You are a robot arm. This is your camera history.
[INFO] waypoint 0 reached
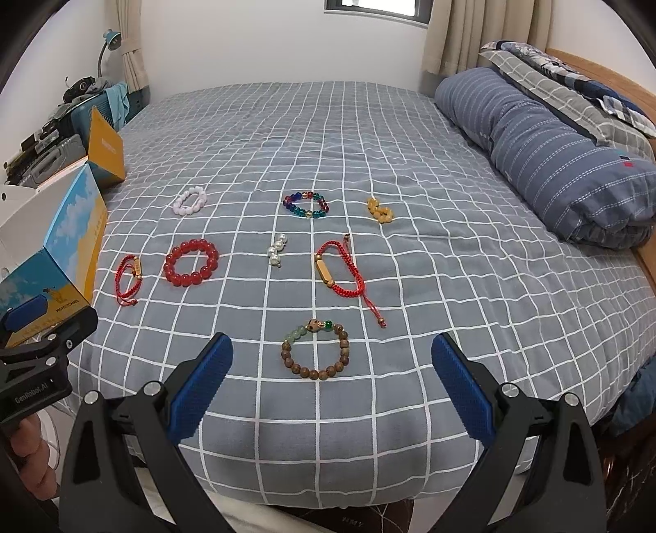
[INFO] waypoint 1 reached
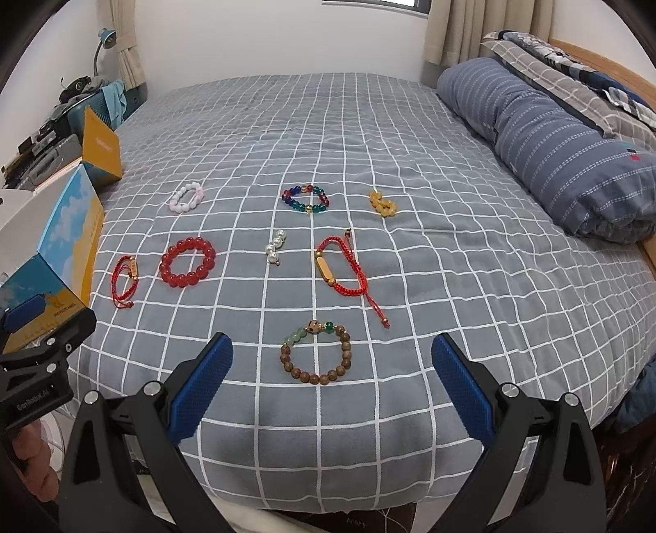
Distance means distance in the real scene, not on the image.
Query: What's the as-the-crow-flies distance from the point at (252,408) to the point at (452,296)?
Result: About 22.8 cm.
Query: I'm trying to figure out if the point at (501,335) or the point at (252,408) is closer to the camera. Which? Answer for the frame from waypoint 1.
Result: The point at (252,408).
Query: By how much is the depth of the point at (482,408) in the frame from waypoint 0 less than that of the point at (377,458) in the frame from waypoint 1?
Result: 9.3 cm.
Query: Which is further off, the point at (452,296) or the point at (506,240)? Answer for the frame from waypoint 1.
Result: The point at (506,240).
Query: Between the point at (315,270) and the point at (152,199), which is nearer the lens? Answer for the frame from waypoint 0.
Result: The point at (315,270).
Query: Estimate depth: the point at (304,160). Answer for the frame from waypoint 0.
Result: About 48.9 cm.
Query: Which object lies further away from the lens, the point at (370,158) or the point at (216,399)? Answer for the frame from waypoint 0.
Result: The point at (370,158).
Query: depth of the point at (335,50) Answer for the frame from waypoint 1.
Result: About 82.9 cm.
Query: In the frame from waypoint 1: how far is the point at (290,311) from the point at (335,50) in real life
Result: About 118.2 cm.
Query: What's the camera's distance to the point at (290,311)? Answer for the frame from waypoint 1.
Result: About 23.6 cm.
